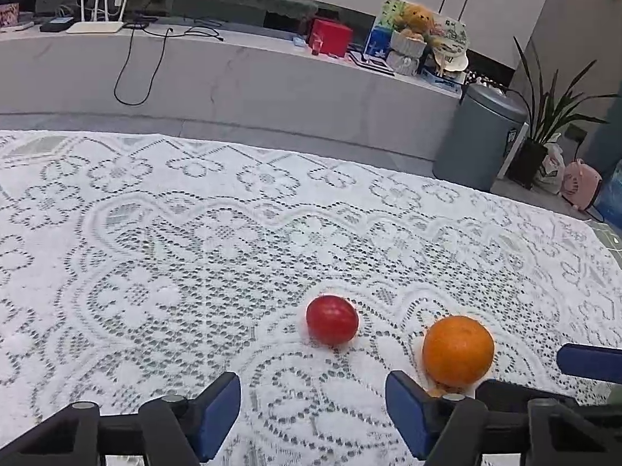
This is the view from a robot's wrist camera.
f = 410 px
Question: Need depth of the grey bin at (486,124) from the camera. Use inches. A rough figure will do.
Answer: 51

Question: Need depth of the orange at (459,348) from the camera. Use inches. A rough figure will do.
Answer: 9

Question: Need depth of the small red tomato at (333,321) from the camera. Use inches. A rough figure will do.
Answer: 10

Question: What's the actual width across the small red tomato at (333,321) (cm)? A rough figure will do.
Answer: 3

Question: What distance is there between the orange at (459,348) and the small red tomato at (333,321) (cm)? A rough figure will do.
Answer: 8

